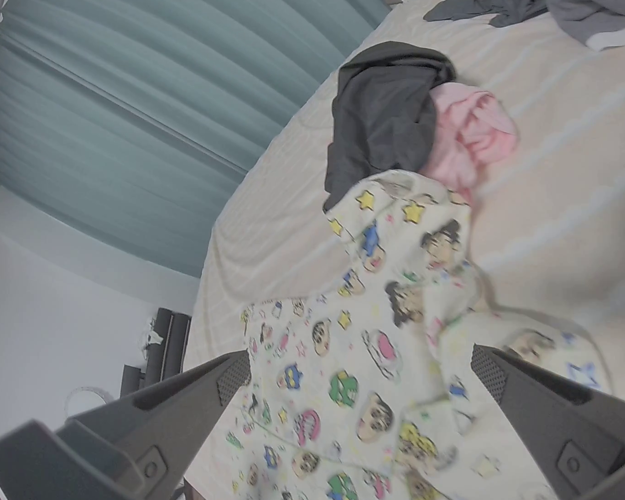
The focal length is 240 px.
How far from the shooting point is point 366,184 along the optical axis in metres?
0.226

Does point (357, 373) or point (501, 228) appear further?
point (357, 373)

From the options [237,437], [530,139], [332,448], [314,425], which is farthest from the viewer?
[237,437]

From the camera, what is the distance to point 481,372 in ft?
0.247

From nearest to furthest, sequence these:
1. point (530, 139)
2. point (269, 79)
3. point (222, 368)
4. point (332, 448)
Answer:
point (222, 368), point (530, 139), point (332, 448), point (269, 79)

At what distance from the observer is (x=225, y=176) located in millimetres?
1619

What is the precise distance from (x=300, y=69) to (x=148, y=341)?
2.654 meters

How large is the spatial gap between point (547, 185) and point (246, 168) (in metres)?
1.664

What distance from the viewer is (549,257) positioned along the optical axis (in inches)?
5.17

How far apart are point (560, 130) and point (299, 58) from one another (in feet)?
4.271

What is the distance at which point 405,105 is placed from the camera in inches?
8.04

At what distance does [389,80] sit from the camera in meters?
0.227

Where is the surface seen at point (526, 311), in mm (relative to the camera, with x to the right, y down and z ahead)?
(167, 53, 137)

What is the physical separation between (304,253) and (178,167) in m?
1.542

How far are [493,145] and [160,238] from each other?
254.4cm

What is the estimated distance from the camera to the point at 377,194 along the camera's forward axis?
21.9 centimetres

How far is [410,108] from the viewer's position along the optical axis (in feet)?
0.643

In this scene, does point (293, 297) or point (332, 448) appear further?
point (293, 297)

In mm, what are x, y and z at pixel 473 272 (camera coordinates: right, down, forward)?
(133, 21, 167)

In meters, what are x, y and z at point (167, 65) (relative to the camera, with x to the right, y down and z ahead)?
(-0.849, -0.984, 0.992)

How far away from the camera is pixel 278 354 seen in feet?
1.311

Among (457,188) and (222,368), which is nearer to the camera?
(222,368)

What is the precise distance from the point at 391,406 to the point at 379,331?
8.0cm
